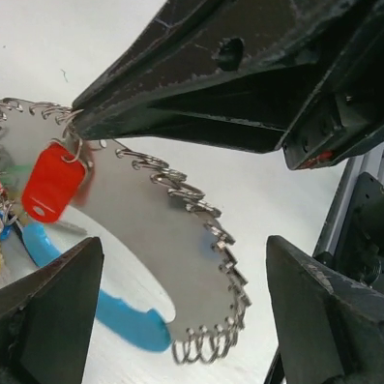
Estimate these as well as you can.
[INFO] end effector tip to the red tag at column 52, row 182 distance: 6.8 cm
